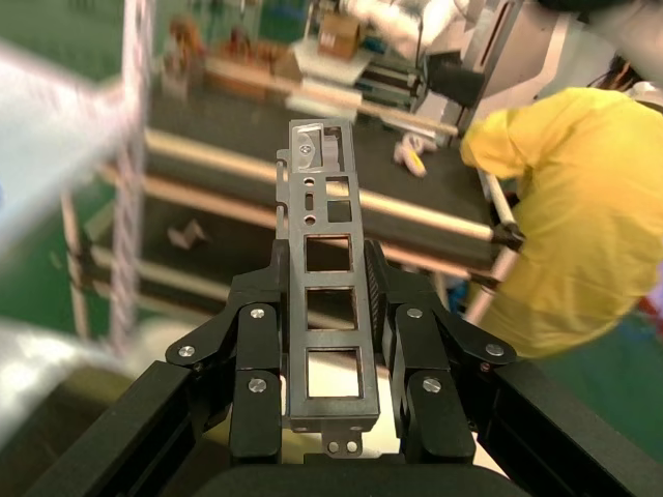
- the point at 536,389 range from camera: 3.8 inches.
- the point at 116,143 z-depth: 15.9 inches.
- closer: the point at 152,346 or the point at 169,439: The point at 169,439.
- closer: the point at 91,377 or the point at 182,380: The point at 182,380.
- viewer distance to the point at 465,361: 4.3 inches.
- 3D distance between the point at 152,346 and the point at 465,361: 21.1 inches.
